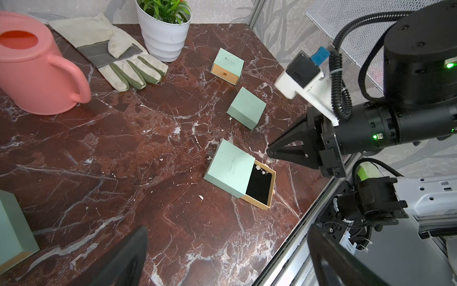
Query: Would the box at (227, 66) go between two walls 0.066 metres apart? Answer yes or no.
Result: no
Query: depth from camera for the box at (227, 66)
Use a full sentence.
Result: In this image, the depth of the box at (227, 66) is roughly 0.514 metres.
